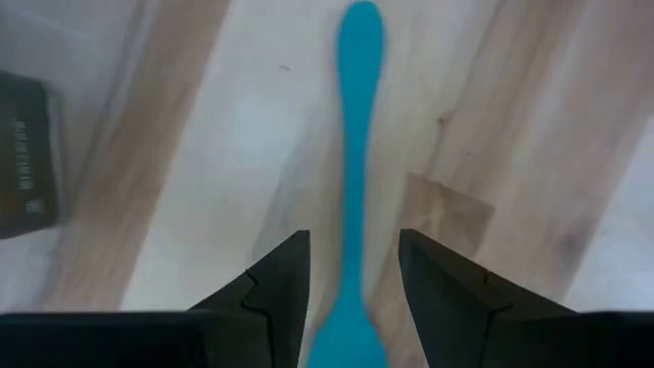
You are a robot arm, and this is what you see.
is it lined up with the teal spatula seen at (356, 184) within 0.03m or not -> yep
How far ahead of the fingertips, in the direction they point, is the teal spatula seen at (356, 184)? -> around 0.031m
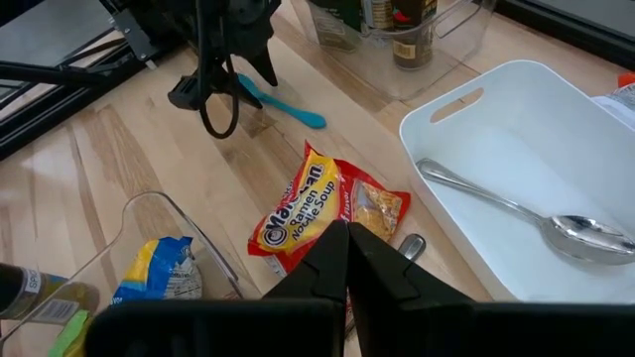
How far ahead of the fingertips, in the direction they point, is the metal spoon seen at (515, 202)? -> around 0.179m
